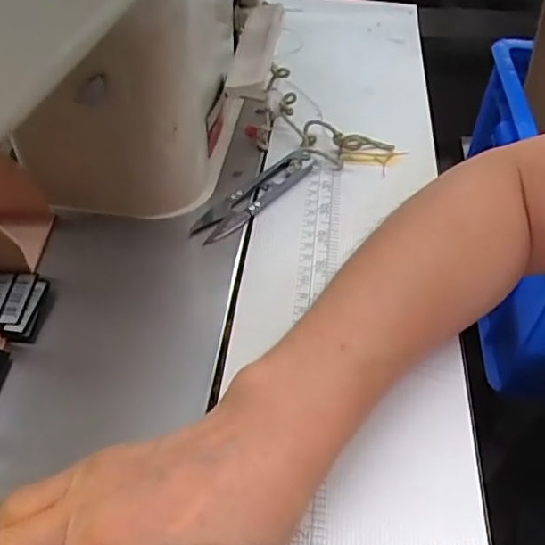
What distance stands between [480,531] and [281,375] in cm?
10.5

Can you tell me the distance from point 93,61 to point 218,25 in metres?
0.154

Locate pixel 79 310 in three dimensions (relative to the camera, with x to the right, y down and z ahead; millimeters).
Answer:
(-102, 20, 309)

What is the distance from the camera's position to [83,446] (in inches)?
10.47

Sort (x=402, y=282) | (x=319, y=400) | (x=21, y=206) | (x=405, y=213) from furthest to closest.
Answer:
(x=21, y=206), (x=405, y=213), (x=402, y=282), (x=319, y=400)

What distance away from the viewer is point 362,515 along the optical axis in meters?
0.241

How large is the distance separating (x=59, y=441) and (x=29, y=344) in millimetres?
52

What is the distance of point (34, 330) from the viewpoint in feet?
0.963

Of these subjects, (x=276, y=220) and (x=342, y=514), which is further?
(x=276, y=220)

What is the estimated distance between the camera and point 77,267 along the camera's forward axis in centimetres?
32.5

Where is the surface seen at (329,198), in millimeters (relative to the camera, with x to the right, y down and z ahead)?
(37, -48, 376)

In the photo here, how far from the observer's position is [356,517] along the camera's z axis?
0.240 m

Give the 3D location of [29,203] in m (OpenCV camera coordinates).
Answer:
(-0.142, -0.040, 0.342)

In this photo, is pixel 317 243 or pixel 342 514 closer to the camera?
pixel 342 514

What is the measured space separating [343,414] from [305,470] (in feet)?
0.089

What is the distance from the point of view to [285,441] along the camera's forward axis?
20.7cm

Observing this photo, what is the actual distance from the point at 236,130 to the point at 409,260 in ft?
0.645

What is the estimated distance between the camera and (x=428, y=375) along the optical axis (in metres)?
0.287

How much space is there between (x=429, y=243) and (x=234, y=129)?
0.196 meters

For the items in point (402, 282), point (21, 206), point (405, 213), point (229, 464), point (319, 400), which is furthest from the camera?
point (21, 206)

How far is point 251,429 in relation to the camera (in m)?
0.209

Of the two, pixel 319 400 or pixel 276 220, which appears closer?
pixel 319 400

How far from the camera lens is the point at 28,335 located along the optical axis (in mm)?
291
